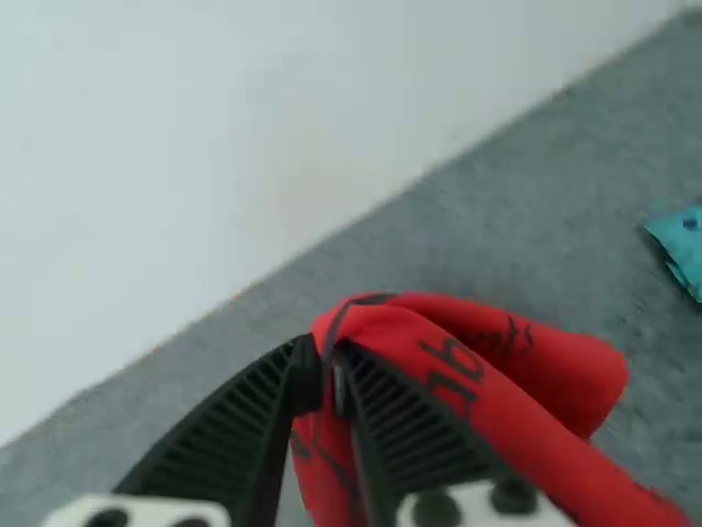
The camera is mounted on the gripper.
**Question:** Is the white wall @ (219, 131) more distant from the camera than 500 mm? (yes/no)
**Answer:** no

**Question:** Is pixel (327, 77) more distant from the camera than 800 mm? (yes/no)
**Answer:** no

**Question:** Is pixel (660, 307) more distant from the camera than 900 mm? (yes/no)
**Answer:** no

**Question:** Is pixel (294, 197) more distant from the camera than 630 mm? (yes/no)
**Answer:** no

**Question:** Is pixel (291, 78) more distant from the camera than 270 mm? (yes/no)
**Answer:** yes

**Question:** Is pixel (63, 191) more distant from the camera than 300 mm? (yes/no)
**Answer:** yes

